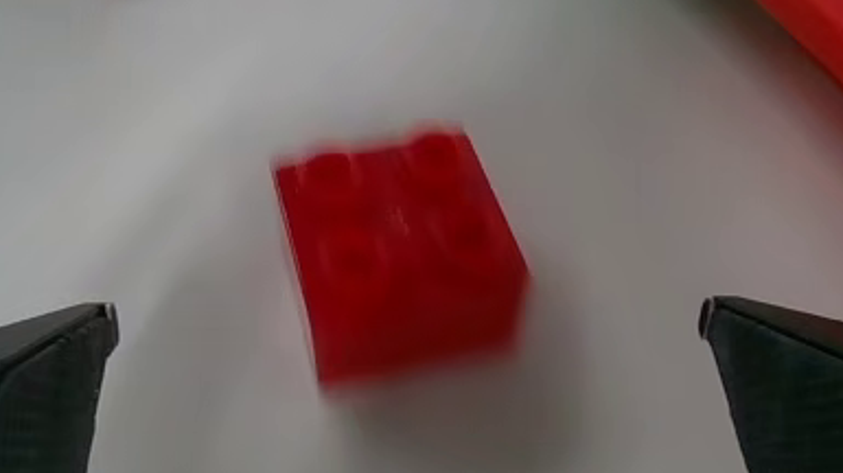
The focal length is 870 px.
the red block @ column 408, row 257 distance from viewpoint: 12.1 cm
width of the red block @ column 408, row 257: 3.1 cm
